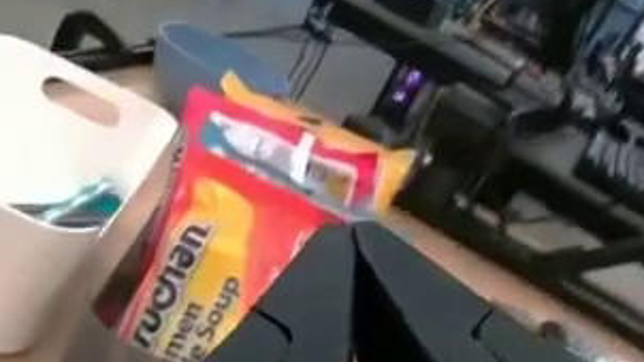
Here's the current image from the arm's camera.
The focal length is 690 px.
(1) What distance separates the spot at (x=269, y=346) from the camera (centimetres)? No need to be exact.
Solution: About 7 centimetres from the camera.
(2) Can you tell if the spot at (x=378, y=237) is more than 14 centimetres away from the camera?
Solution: no
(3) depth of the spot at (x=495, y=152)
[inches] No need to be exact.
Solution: The spot at (x=495, y=152) sits about 30 inches away.
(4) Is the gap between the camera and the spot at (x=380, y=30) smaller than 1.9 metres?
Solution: yes
